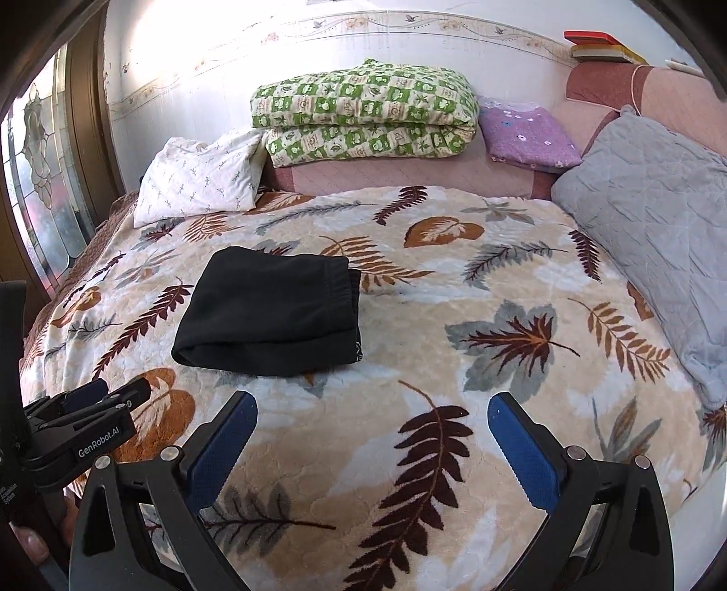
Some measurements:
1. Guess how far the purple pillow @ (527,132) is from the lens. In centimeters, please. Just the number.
52.3
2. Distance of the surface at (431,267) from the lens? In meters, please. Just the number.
0.379
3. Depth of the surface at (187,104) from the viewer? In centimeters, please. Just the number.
68.3
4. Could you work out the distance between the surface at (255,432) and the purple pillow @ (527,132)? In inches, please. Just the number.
32.1
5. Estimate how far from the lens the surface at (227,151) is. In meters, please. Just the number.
0.560
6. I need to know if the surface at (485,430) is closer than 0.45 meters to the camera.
Yes
